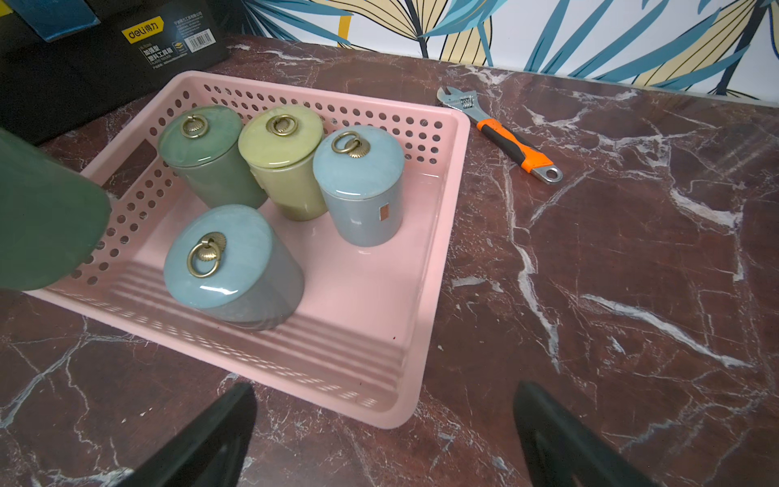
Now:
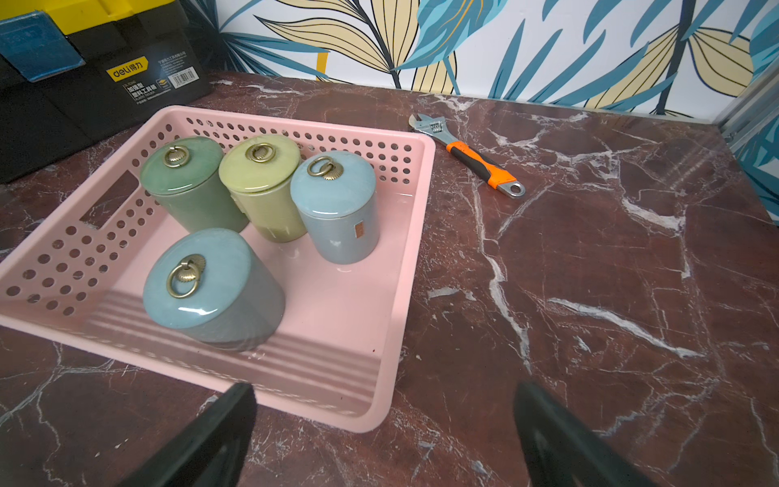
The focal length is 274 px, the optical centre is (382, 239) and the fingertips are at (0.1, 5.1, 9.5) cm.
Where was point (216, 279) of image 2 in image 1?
[237, 259]
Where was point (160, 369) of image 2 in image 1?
[180, 348]
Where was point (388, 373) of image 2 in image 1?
[415, 368]
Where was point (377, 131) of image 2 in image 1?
[405, 105]
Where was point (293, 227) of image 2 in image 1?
[313, 205]
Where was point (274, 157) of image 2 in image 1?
[296, 130]
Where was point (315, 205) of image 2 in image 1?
[339, 184]
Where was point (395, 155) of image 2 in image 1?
[424, 132]
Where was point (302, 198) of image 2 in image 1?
[325, 176]
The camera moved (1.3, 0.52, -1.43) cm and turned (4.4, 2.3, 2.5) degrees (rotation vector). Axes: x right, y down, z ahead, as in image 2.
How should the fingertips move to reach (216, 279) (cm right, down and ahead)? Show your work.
Match in image 1: (237, 259)
Lens distortion: small
With the camera's turn undone = (237, 259) rotated by (-4.4, -2.3, -2.5) degrees = (223, 288)
Parallax in y = 288 − 279 = 9 px, too small to triangulate
Depth ≈ 20.4 cm
Right of the camera ≈ -12.4 cm
Down from the camera ≈ 2.8 cm
Offset = (right, down, depth) − fingertips = (-12.4, 2.8, 20.4) − (0.1, 5.1, 9.5) = (-12.5, -2.3, 10.9) cm
Is that point where the fingertips would close? no
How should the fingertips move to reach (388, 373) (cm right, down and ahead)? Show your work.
Match in image 1: (415, 368)
Lens distortion: small
With the camera's turn undone = (415, 368) rotated by (-4.4, -2.3, -2.5) degrees = (411, 393)
Parallax in x = 411 − 388 = 23 px
Pixels from centre = 411 − 382 = 29 px
Depth = (focal length × move right − pixels from centre × move ahead) / parallax = (274 × 1.3 − 29 × (-1.43)) / 23 = (356.2 − (-41.47)) / 23 = 397.67 / 23 = 17.3 cm
Right of the camera ≈ 0.4 cm
Down from the camera ≈ 7.9 cm
Offset = (right, down, depth) − fingertips = (0.4, 7.9, 17.3) − (0.1, 5.1, 9.5) = (0.3, 2.8, 7.8) cm
Is that point where the fingertips would close? no
